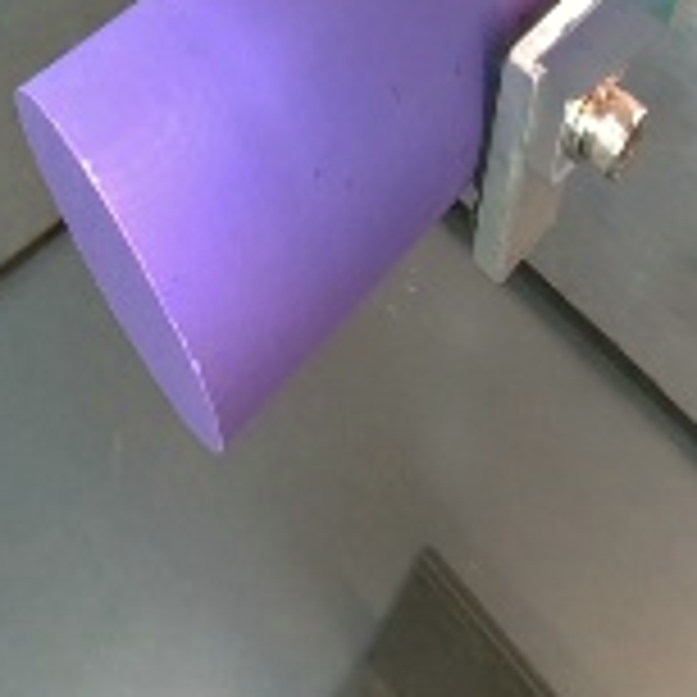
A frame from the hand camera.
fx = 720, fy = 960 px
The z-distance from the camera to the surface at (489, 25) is 0.12 meters.
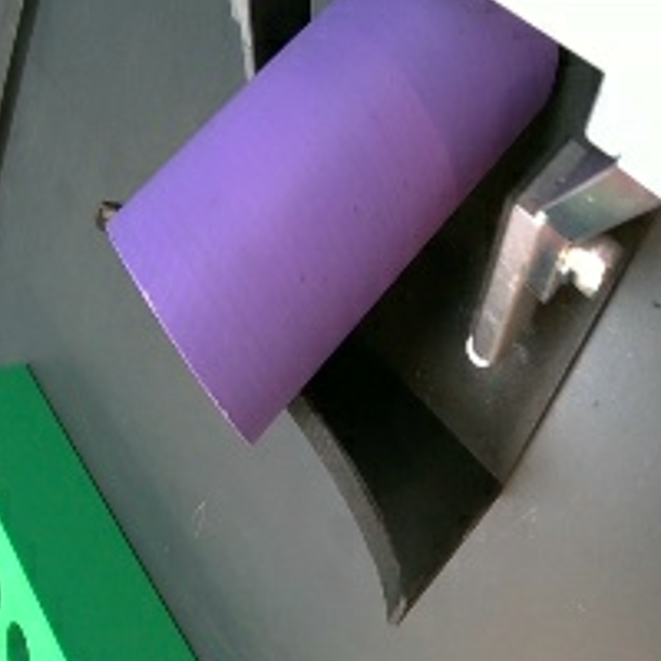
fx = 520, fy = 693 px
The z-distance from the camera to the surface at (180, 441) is 0.25 meters.
